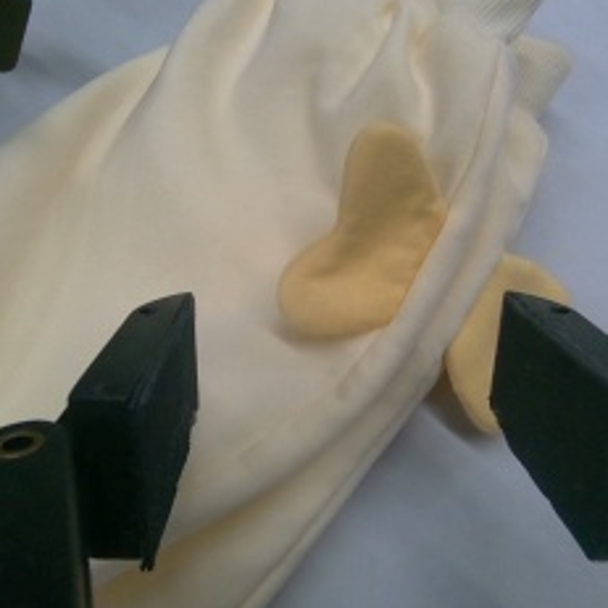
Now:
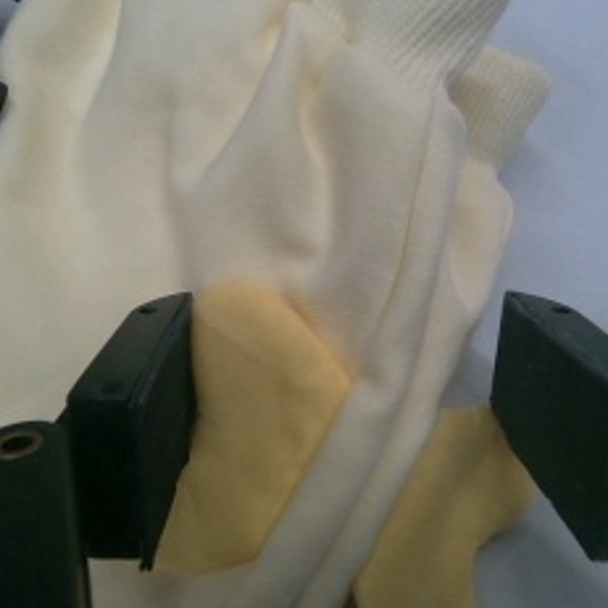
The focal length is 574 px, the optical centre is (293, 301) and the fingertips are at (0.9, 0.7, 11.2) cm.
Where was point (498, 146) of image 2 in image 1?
[536, 100]
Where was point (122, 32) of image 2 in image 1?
[274, 19]
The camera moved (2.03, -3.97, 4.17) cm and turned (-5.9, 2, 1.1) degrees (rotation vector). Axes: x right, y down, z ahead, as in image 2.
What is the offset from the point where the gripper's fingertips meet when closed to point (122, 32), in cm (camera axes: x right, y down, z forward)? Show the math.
Match in image 1: (274, 19)
Lens distortion: small
Without the rotation = (274, 19) rotated by (5.9, -2, -1.1) degrees = (246, -59)
Parallax in x = 246 - 122 = 124 px
Pixels from centre = 246 - 293 = -47 px
Depth = (focal length * move right - pixels from centre * move ahead) / parallax = (574 * 2.03 - (-47) * 4.17) / 124 = (1165.22 - (-195.99)) / 124 = 1361.21 / 124 = 11.0 cm
Right of the camera = (x - centre x) * depth / focal length = (122 - 293) * 11.0 / 574 = -3.3 cm
Down from the camera = (y - centre y) * depth / focal length = (32 - 301) * 11.0 / 574 = -5.2 cm
Offset = (right, down, depth) - fingertips = (-3.3, -5.2, 11.0) - (0.9, 0.7, 11.2) = (-4.2, -5.9, -0.2) cm
Between the fingers? no
